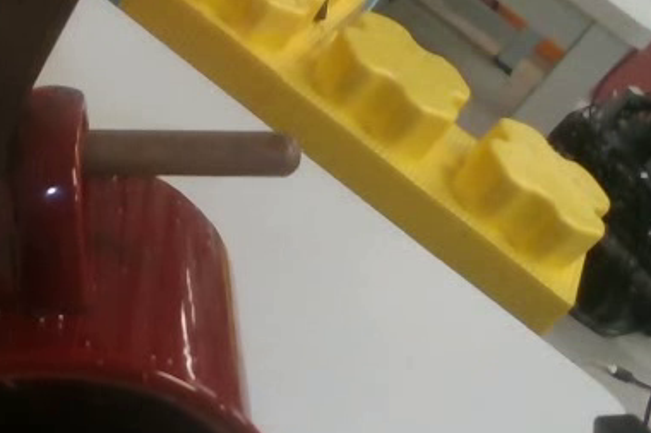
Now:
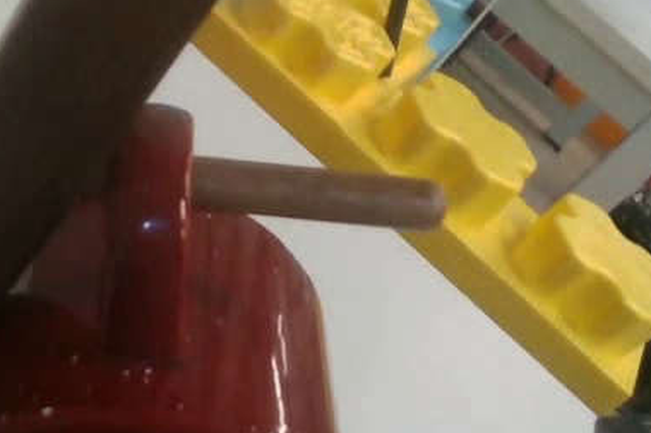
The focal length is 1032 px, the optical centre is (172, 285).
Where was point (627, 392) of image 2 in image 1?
[570, 303]
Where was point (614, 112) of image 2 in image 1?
[549, 32]
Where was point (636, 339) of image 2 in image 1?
[575, 251]
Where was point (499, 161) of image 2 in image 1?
[433, 93]
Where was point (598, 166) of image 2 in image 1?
[540, 87]
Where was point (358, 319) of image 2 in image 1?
[294, 257]
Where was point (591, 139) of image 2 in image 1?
[541, 59]
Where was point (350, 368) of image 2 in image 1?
[287, 304]
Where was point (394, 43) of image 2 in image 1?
out of view
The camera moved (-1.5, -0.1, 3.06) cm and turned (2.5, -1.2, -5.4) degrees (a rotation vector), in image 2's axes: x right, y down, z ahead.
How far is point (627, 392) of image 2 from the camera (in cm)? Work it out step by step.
In image 1: (570, 303)
Lens distortion: small
Corrected for the turn = (570, 303) rotated by (-2.5, 1.2, 5.4) degrees = (590, 387)
Parallax in x = 590 - 627 = -37 px
Pixels from centre = 590 - 172 = 418 px
Depth = (focal length × move right - pixels from centre × move ahead) / parallax = (1032 × (-1.5) - 418 × 3.06) / (-37) = (-1548 - 1279.08) / (-37) = -2827.08 / (-37) = 76.4 cm
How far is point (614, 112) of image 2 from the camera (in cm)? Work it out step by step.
In image 1: (549, 32)
Lens distortion: small
Corrected for the turn = (549, 32) rotated by (-2.5, 1.2, 5.4) degrees = (590, 115)
Parallax in x = 590 - 614 = -24 px
Pixels from centre = 590 - 172 = 418 px
Depth = (focal length × move right - pixels from centre × move ahead) / parallax = (1032 × (-1.5) - 418 × 3.06) / (-24) = (-1548 - 1279.08) / (-24) = -2827.08 / (-24) = 117.8 cm
